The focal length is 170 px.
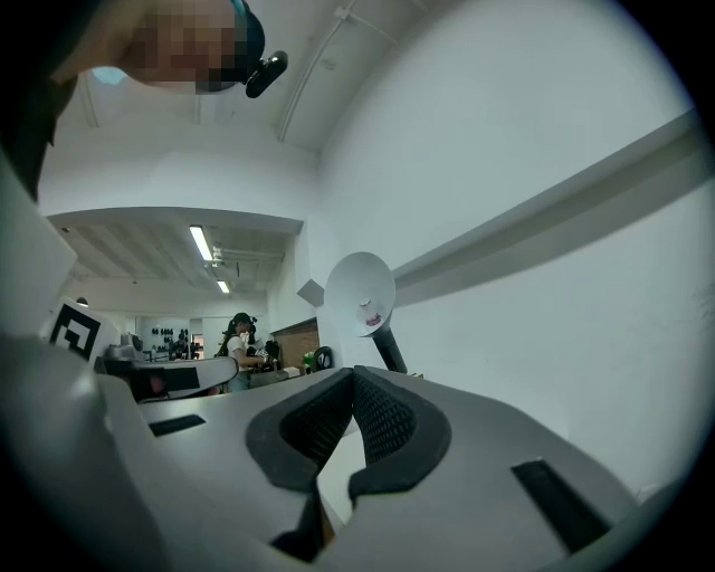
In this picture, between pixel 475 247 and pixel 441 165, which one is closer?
pixel 441 165

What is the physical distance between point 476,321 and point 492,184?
47.0 cm

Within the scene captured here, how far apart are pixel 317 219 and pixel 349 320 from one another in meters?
1.109

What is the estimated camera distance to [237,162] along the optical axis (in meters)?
1.065

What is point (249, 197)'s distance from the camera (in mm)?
1068

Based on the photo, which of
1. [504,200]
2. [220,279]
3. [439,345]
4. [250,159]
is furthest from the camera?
[220,279]

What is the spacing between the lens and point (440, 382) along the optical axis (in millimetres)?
656

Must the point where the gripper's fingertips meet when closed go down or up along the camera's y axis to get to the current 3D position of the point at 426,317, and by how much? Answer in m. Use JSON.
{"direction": "down", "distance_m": 0.105}

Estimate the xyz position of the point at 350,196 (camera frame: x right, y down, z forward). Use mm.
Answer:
(-40, -565, 1015)

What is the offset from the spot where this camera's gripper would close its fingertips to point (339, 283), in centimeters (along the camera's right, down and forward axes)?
(-2.8, -5.4, 23.0)

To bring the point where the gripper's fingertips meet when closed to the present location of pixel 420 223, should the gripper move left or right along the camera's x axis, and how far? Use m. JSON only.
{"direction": "right", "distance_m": 0.248}

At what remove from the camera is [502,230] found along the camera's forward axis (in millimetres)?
462

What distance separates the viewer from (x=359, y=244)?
92.9 cm

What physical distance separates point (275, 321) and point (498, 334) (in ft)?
15.217

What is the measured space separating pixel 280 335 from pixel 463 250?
458.2 cm

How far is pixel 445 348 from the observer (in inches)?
25.72

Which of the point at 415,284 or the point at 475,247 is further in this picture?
the point at 415,284

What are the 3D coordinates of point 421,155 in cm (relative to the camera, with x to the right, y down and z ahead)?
(26.6, -52.1, 56.5)

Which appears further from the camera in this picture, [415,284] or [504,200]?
[415,284]

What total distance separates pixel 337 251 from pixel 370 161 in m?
0.601

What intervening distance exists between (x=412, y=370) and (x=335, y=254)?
0.866m

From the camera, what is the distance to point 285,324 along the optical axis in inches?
117.76

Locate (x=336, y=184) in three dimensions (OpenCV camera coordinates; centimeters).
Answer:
(-14.9, -75.1, 117.0)

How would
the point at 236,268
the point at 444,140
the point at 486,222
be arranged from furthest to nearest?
the point at 236,268 → the point at 444,140 → the point at 486,222

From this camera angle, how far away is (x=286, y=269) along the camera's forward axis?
2.935 metres

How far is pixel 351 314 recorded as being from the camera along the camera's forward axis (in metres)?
0.332

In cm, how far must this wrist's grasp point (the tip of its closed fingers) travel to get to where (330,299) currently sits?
22.8
